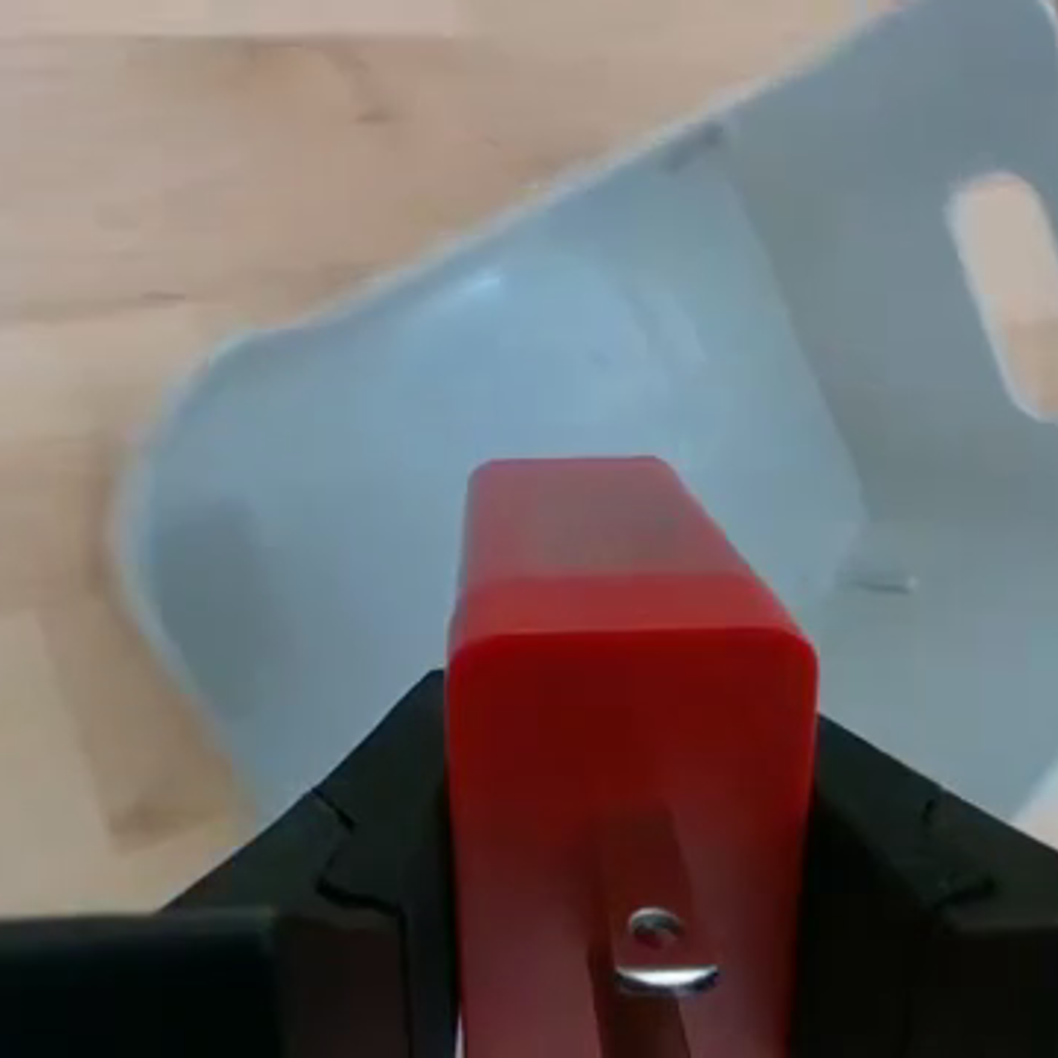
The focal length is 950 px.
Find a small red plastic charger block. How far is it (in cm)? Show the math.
Pixel: (630, 677)
Edges: (448, 758), (809, 758)
Apparent span = 809 - 448 = 361 px
Real span ≈ 2.8 cm
Depth = focal length * real span / apparent span = 950 * 2.8 / 361 = 7.4 cm
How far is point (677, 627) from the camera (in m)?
0.069
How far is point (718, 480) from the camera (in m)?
0.241
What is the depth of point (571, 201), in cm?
21.7
